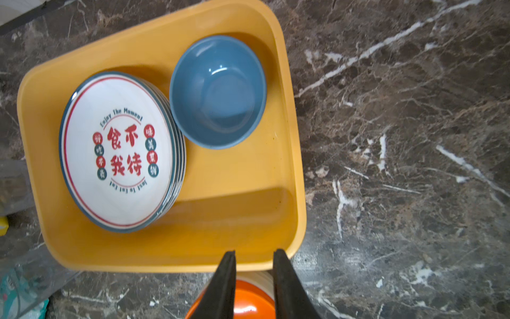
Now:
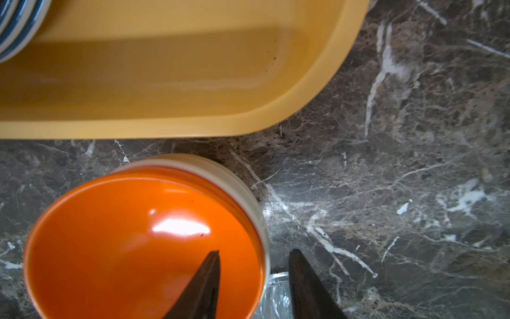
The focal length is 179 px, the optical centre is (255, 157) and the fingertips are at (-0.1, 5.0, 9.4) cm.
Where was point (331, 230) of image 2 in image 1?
[335, 300]
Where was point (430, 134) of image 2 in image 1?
[381, 235]
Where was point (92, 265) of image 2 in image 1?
out of view
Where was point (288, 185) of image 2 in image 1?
[301, 271]
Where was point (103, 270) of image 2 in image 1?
out of view
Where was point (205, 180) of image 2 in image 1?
[256, 287]
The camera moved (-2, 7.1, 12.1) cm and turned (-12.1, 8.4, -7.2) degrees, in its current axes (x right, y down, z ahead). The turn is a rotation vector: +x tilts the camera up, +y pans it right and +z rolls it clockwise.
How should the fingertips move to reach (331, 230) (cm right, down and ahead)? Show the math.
Match in image 1: (335, 300)
Lens distortion: small
Without the rotation = (335, 300) rotated by (12.1, -8.4, 7.2) degrees = (284, 248)
Parallax in x = 284 - 331 = -47 px
Pixels from centre = 284 - 255 = 29 px
Depth = (focal length · move right - pixels from centre · move ahead) / parallax = (179 · (-2) - 29 · 12.1) / (-47) = (-358 - 350.9) / (-47) = -708.9 / (-47) = 15.1 cm
Right of the camera ≈ 6.5 cm
Down from the camera ≈ 5.7 cm
From the fingertips = (right, down, depth) - fingertips = (6.5, 5.7, 15.1) - (-0.1, 5.0, 9.4) = (6.6, 0.7, 5.7) cm
If I closed now, would that point be between the fingertips? no
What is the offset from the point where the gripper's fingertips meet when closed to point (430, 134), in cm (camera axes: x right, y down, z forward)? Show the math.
Match in image 1: (381, 235)
Lens distortion: small
Without the rotation = (381, 235) rotated by (12.1, -8.4, 7.2) degrees = (332, 200)
Parallax in x = 332 - 430 = -98 px
Pixels from centre = 332 - 255 = 77 px
Depth = (focal length · move right - pixels from centre · move ahead) / parallax = (179 · (-2) - 77 · 12.1) / (-98) = (-358 - 931.7) / (-98) = -1289.7 / (-98) = 13.2 cm
Right of the camera = (x - centre x) · depth / focal length = (430 - 255) · 13.2 / 179 = 12.9 cm
Down from the camera = (y - centre y) · depth / focal length = (134 - 157) · 13.2 / 179 = -1.7 cm
From the fingertips = (right, down, depth) - fingertips = (12.9, -1.7, 13.2) - (-0.1, 5.0, 9.4) = (13.0, -6.7, 3.8) cm
If I closed now, would that point be between the fingertips? no
